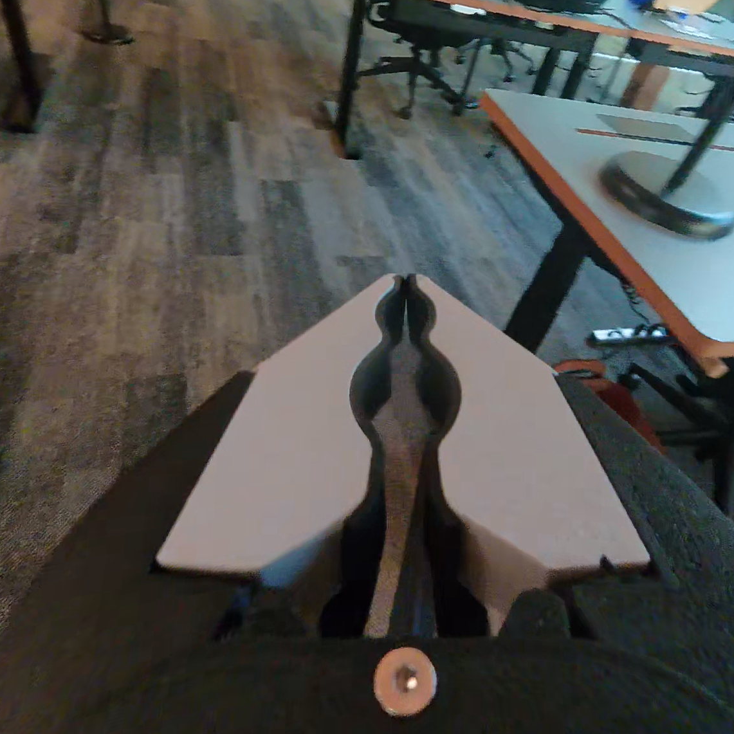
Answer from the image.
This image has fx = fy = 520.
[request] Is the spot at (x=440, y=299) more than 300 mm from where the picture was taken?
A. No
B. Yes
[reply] A
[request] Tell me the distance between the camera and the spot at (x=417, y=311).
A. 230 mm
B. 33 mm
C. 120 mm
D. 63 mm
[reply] C
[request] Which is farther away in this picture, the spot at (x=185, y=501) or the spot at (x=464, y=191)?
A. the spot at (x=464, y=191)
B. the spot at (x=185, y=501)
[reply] A
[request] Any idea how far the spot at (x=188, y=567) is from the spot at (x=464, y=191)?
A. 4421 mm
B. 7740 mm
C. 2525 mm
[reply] C
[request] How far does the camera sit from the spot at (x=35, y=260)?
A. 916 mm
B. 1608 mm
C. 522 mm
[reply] B
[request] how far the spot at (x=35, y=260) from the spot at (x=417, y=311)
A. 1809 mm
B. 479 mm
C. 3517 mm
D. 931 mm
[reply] A
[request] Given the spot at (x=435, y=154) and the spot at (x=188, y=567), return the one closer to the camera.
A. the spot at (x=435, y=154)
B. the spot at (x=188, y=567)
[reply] B
